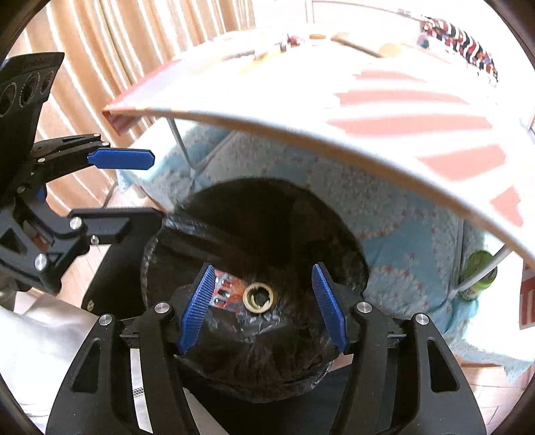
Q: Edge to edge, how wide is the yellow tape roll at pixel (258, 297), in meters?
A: 0.049 m
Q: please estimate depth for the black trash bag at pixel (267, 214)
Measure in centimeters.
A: It's roughly 25.0 cm from the lens.
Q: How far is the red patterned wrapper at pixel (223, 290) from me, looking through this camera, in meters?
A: Estimated at 0.310 m.
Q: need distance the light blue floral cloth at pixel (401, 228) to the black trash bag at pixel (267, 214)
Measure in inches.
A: I get 10.5 in.
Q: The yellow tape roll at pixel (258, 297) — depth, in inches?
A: Maybe 12.3 in.
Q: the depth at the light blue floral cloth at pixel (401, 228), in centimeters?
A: It's 33.0 cm away.
